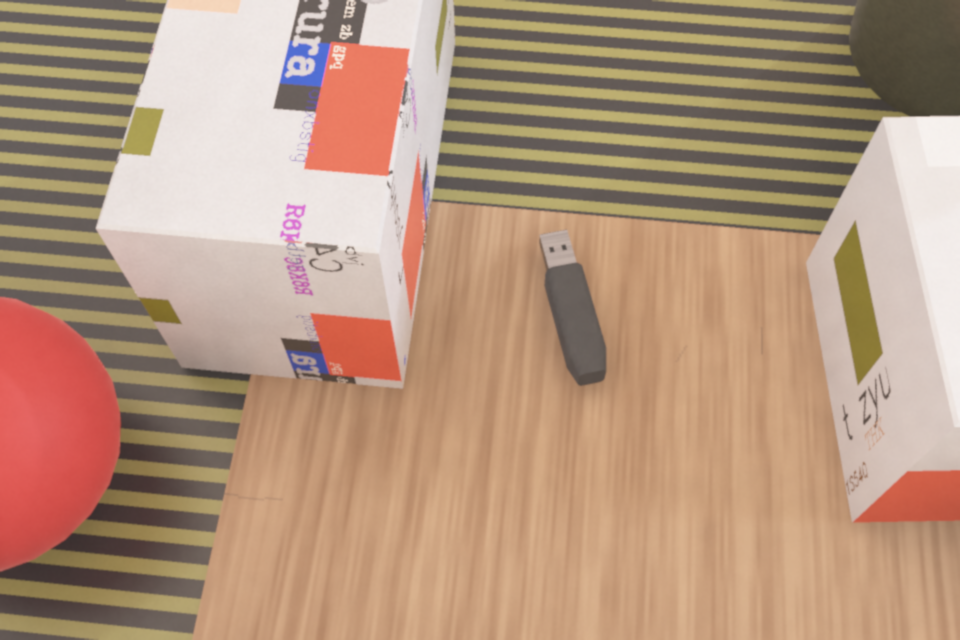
Query: How wide does the hand have to open to take the plug? Reply in plain English.
Result: The plug has a width of 0.4 inches.
Query: what length is the plug
Reply in plain English.
Result: Judging from the image, the plug is about 1.8 inches long.
Query: How far back from the lens is the plug? Reply in plain English.
Result: The z-distance from the camera to the plug is 11.4 inches.
Query: How far away from the viewer does the box at x=284, y=183 sit? Reply in plain English.
Result: Measured from the camera, the box at x=284, y=183 is 9.2 inches away.
Query: If I drew a straight line from the box at x=284, y=183 to the plug at x=573, y=310, how long would it be? Reply in plain English.
Result: The distance separating the box at x=284, y=183 and the plug at x=573, y=310 is roughly 3.6 inches.
